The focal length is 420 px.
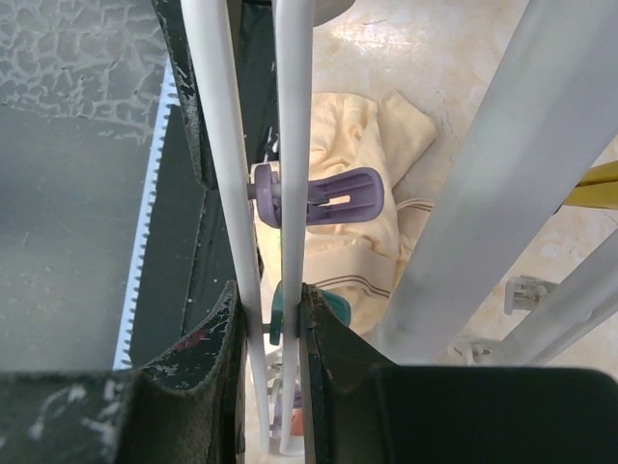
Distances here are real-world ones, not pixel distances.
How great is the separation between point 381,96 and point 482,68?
89 millimetres

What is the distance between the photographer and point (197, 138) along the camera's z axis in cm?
10.8

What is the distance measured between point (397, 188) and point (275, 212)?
0.295 metres

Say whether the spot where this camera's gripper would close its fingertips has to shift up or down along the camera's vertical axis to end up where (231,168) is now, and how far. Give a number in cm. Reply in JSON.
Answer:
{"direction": "up", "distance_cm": 3.5}

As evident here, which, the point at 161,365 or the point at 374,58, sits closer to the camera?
the point at 161,365

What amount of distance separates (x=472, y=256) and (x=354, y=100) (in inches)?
11.67

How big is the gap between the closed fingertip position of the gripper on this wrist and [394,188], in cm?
25.6

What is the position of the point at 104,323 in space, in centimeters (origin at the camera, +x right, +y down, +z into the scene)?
(-21.0, 9.4, 41.7)

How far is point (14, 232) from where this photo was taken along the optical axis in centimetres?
43.1

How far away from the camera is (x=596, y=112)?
87 mm

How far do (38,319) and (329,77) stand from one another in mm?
389

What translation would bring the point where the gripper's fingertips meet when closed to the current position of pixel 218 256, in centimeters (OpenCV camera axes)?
(-7.8, 0.2, 25.5)

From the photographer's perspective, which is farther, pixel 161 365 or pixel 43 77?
pixel 43 77

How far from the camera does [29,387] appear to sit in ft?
0.105

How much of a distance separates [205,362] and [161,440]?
0.131 ft

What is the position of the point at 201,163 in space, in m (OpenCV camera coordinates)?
(-0.030, -0.019, 0.114)

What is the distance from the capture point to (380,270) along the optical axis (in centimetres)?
35.4

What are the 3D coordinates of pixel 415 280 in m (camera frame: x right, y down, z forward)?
(0.033, 0.015, 0.132)

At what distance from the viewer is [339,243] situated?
333 millimetres

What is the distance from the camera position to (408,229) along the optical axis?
1.218 ft

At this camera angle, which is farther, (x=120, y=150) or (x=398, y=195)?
(x=120, y=150)

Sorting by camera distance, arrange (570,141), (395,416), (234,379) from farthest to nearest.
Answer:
1. (570,141)
2. (234,379)
3. (395,416)

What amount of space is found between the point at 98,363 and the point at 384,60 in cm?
41.1

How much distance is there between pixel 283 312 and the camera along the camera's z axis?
12.6 cm

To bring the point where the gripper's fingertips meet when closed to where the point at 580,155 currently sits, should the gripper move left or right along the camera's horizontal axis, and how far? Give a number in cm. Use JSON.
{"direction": "right", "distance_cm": 7.0}

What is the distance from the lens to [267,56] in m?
0.398

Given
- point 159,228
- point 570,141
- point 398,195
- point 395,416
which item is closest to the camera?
point 395,416
